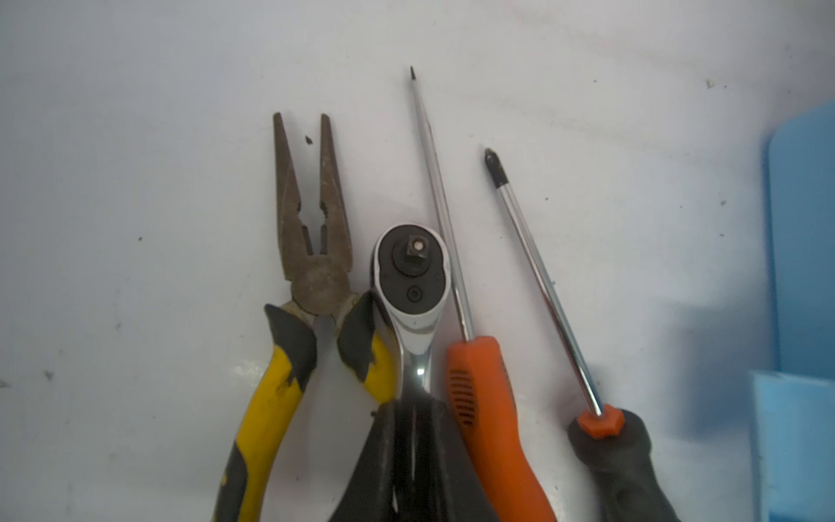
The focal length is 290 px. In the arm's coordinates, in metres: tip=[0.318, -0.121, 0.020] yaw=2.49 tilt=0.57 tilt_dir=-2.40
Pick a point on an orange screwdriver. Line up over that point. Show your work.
Orange screwdriver: pixel (479, 390)
Where the gripper would land: (411, 423)
Gap right in the image ~ 0.021 m
Gap up in the image ~ 0.010 m
Image right, in the arm's axes = (cos(yaw), sin(yaw)) = (cos(2.49), sin(2.49)) = (-0.795, 0.606)
Image up, in the arm's axes = (-sin(yaw), cos(yaw)) = (-0.606, -0.795)
Move = gap right * image right + gap up * image up = 0.021 * (-0.795, 0.606) + 0.010 * (-0.606, -0.795) = (-0.023, 0.005) m
New position = tip + move = (0.318, -0.121) + (-0.023, 0.005) = (0.295, -0.116) m
Length of the move = sqrt((-0.023)**2 + 0.005**2) = 0.024 m
Lined up already (within 0.02 m)? 0.024 >= 0.02, so no
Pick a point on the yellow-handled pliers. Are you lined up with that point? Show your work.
Yellow-handled pliers: pixel (317, 272)
Where the gripper would land: (411, 423)
Gap right in the image ~ -0.031 m
Gap up in the image ~ 0.046 m
Image right, in the arm's axes = (cos(yaw), sin(yaw)) = (cos(2.49), sin(2.49)) = (-0.795, 0.606)
Image up, in the arm's axes = (-sin(yaw), cos(yaw)) = (-0.606, -0.795)
Move = gap right * image right + gap up * image up = -0.031 * (-0.795, 0.606) + 0.046 * (-0.606, -0.795) = (-0.003, -0.055) m
New position = tip + move = (0.318, -0.121) + (-0.003, -0.055) = (0.315, -0.176) m
Length of the move = sqrt((-0.003)**2 + (-0.055)**2) = 0.055 m
Lined up (within 0.02 m)? 0.055 >= 0.02, so no
